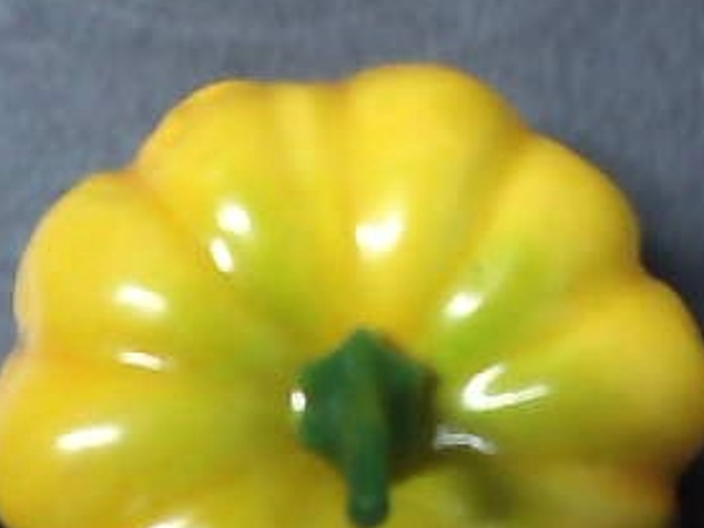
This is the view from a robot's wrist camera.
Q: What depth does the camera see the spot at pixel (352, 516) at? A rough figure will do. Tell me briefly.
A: Looks like 91 millimeters.
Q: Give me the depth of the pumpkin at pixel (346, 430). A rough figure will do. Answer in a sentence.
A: The camera is 95 millimeters from the pumpkin at pixel (346, 430).
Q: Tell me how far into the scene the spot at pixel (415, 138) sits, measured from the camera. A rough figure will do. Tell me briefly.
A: Roughly 109 millimeters from the viewpoint.
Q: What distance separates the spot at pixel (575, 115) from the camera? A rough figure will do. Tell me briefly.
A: Around 163 millimeters.
